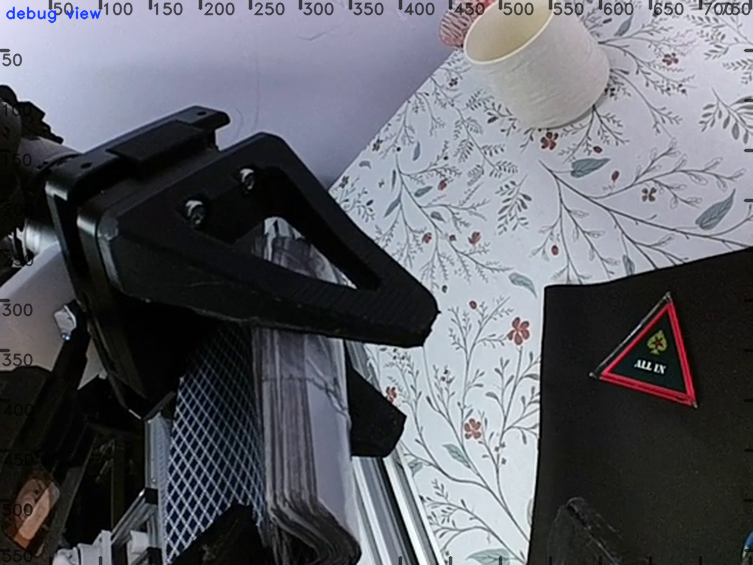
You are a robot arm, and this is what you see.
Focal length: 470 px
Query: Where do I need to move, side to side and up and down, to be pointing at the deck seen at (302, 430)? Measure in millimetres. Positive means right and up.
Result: [-20, 27]
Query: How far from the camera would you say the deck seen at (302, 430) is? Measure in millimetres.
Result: 85
